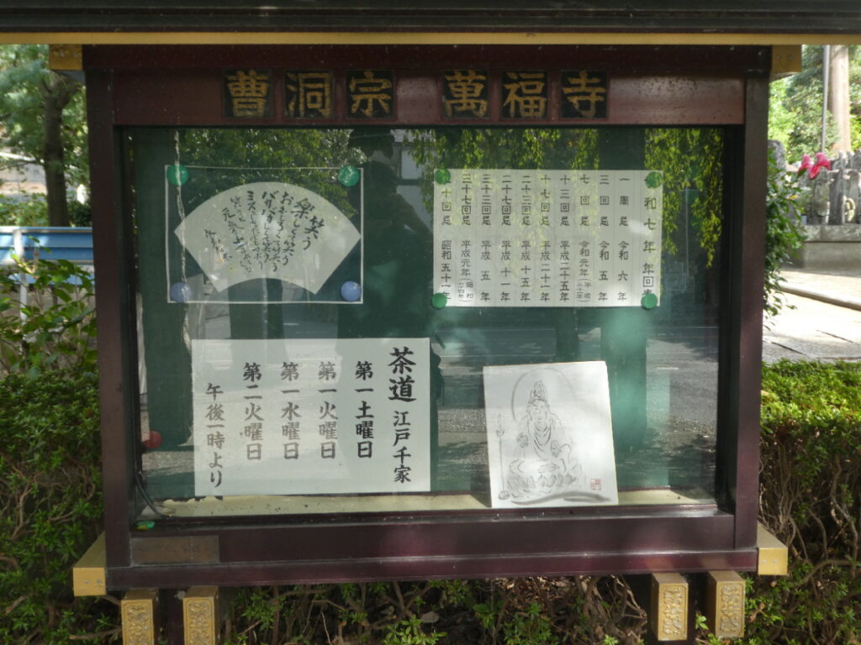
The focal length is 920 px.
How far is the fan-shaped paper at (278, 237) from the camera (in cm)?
169.6
